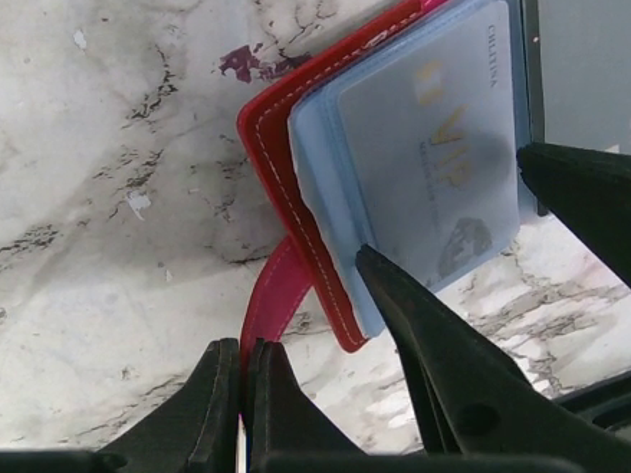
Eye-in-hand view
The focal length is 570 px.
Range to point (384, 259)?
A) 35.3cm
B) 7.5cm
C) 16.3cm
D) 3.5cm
C) 16.3cm
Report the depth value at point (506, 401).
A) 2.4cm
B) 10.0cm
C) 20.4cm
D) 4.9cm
B) 10.0cm
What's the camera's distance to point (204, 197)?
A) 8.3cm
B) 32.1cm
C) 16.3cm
C) 16.3cm
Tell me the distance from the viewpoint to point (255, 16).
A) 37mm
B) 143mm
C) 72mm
B) 143mm
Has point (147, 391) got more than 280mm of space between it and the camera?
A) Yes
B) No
B) No
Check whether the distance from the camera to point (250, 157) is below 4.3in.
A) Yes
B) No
B) No
